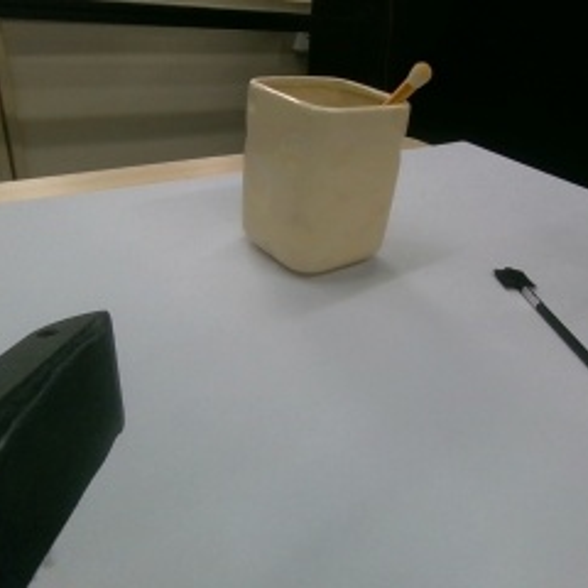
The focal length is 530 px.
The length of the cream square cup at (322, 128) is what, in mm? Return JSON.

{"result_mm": 140}

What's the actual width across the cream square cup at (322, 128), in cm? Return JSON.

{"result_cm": 9.6}

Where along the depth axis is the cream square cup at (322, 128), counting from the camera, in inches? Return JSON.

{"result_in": 11.6}

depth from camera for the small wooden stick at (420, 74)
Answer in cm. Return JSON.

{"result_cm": 32.0}

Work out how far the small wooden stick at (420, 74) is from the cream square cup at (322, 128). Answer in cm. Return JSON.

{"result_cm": 7.6}

